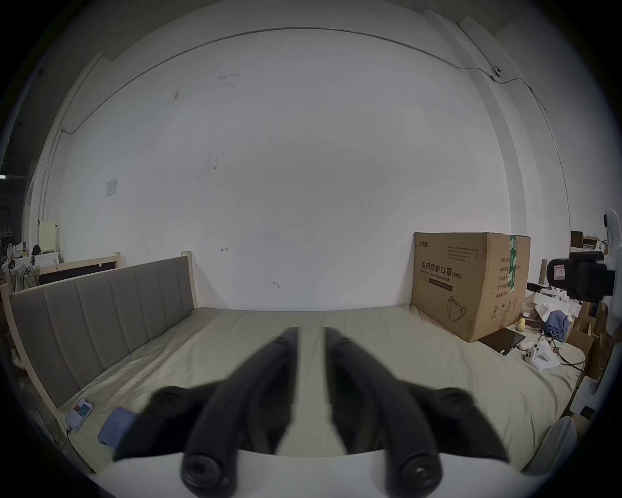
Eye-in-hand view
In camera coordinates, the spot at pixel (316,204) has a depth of 43 inches.
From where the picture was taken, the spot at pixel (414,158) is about 43 inches away.
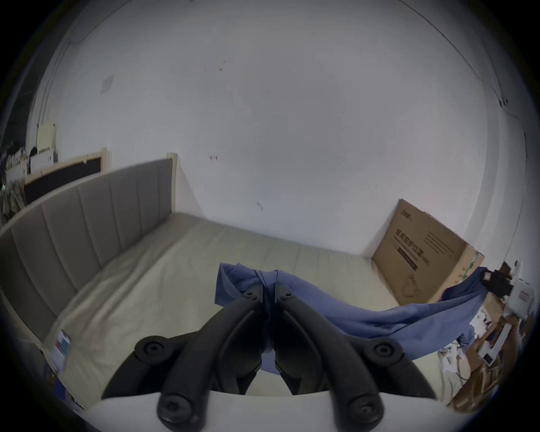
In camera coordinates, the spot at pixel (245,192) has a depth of 37 inches.
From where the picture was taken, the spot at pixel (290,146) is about 32 inches away.
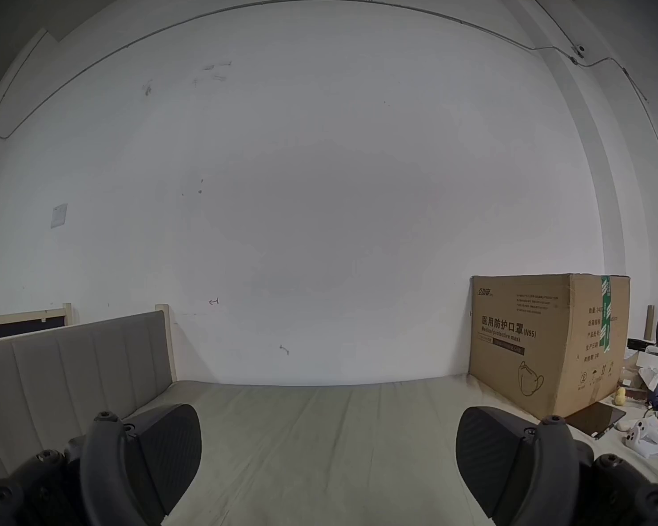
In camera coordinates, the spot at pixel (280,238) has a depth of 45 inches.
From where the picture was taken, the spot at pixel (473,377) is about 40 inches away.
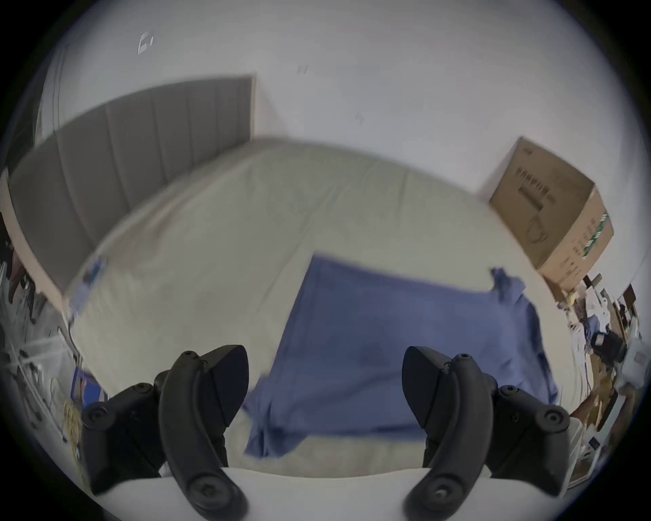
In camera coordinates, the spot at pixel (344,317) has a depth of 11 inches.
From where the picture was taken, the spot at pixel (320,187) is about 21 inches away.
